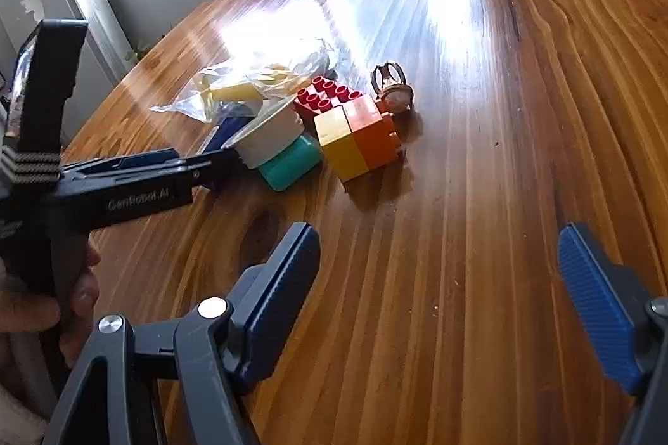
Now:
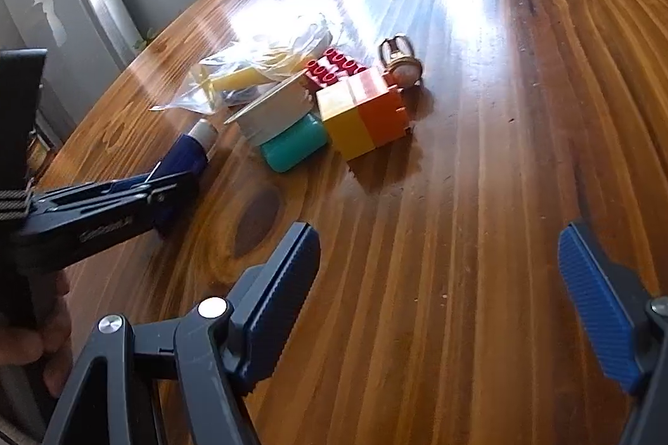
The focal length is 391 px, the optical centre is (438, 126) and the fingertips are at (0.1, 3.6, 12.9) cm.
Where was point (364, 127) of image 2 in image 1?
[359, 151]
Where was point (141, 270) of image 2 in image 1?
[147, 283]
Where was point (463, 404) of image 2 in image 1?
[455, 405]
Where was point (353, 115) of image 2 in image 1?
[349, 141]
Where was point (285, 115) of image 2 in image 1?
[281, 137]
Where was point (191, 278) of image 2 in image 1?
[197, 291]
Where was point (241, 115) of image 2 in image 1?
[238, 140]
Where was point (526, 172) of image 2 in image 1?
[510, 194]
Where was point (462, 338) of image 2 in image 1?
[453, 345]
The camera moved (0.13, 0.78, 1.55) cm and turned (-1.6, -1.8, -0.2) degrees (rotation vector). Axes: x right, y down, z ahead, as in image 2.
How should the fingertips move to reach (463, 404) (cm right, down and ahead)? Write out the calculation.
In image 1: (455, 405)
Lens distortion: too large to triangulate
Depth by eye ≈ 10.9 cm
Right of the camera ≈ 0.9 cm
Down from the camera ≈ 9.6 cm
From the fingertips = (right, down, depth) − fingertips = (0.9, 9.6, 10.9) − (0.1, 3.6, 12.9) = (0.8, 6.0, -2.0) cm
Is that point where the fingertips would close? no
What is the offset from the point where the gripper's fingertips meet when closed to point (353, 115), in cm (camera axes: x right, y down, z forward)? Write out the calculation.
In image 1: (349, 141)
Lens distortion: small
Without the rotation = (349, 141) rotated by (1.6, 1.8, 0.2) degrees = (362, 130)
Disparity in y = 130 − 115 = 15 px
Pixels from centre = 130 − 126 = 4 px
Depth = (focal length × move down − pixels from centre × move ahead) ÷ disparity = (391 × 0.78 − 4 × 1.55) ÷ 15 = (304.98 − 6.2) ÷ 15 = 298.78 ÷ 15 = 19.9 cm
Right of the camera = (x − centre x) × depth ÷ focal length = (353 − 438) × 19.9 ÷ 391 = -4.3 cm
Down from the camera = (y − centre y) × depth ÷ focal length = (115 − 126) × 19.9 ÷ 391 = -0.6 cm
From the fingertips = (right, down, depth) − fingertips = (-4.3, -0.6, 19.9) − (0.1, 3.6, 12.9) = (-4.4, -4.2, 7.0) cm
Is that point where the fingertips would close? no
